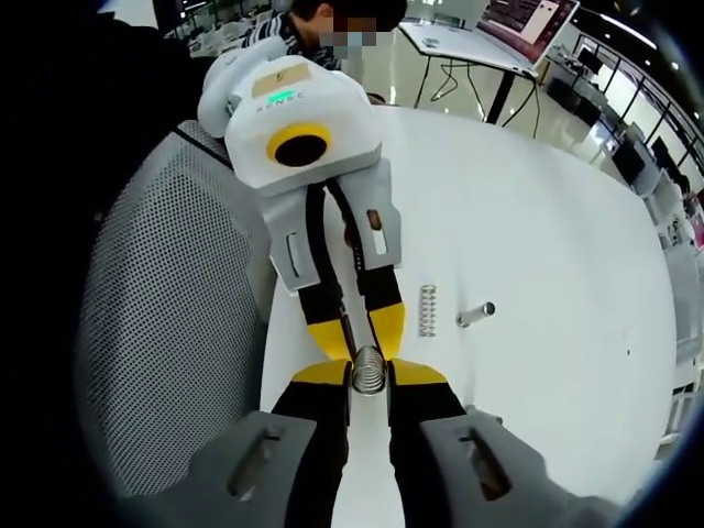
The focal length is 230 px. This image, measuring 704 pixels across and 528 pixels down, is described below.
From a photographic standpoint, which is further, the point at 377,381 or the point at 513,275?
the point at 513,275

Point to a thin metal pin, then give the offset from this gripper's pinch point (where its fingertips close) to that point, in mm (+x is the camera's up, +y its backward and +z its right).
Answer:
(477, 315), offset (16, -53, 97)

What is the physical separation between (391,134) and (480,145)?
16.5 centimetres

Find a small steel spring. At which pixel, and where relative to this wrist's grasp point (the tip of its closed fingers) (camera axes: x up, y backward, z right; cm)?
(369,371), offset (0.4, 1.2, 0.1)

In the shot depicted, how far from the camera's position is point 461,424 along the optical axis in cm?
5.1

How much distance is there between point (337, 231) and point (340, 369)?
0.188 metres

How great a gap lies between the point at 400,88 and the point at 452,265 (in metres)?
2.240

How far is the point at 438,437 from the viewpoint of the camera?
0.154 ft

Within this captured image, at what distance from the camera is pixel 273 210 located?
0.129 m

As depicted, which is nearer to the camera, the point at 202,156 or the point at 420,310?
the point at 202,156

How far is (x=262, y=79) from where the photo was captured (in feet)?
0.224

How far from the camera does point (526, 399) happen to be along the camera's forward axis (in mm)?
177

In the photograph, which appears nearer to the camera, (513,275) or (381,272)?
(381,272)

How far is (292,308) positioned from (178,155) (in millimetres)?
185

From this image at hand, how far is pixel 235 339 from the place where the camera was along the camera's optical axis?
20.7 centimetres

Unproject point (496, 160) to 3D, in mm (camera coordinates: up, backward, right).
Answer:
(178, -331, 238)

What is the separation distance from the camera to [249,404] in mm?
207

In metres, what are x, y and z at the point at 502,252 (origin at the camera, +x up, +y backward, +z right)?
(0.011, -0.255, 0.178)

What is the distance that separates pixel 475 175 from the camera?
310 millimetres
